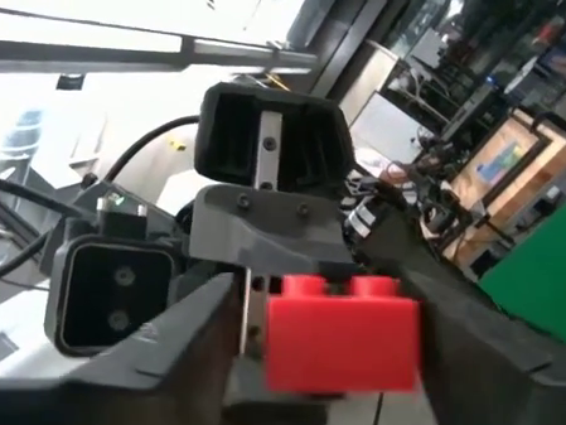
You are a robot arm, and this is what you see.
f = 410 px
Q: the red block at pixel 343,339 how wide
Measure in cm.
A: Side to side, the width of the red block at pixel 343,339 is about 2.0 centimeters.
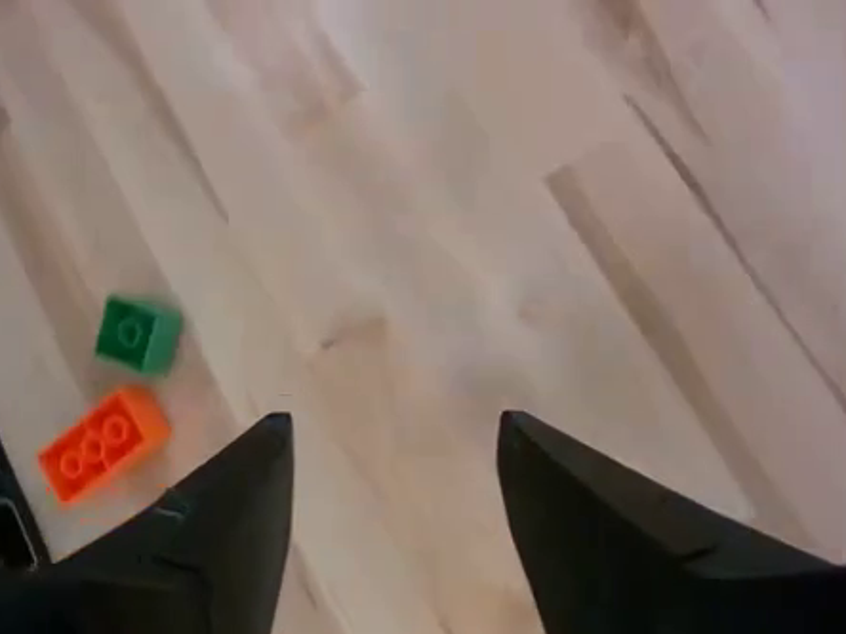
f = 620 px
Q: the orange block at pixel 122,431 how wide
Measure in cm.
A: Side to side, the width of the orange block at pixel 122,431 is about 3.2 centimeters.
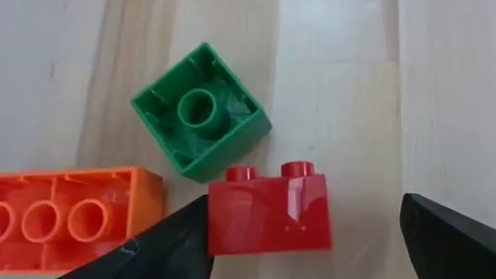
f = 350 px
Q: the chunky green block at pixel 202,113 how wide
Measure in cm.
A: Side to side, the width of the chunky green block at pixel 202,113 is about 3.2 centimeters.
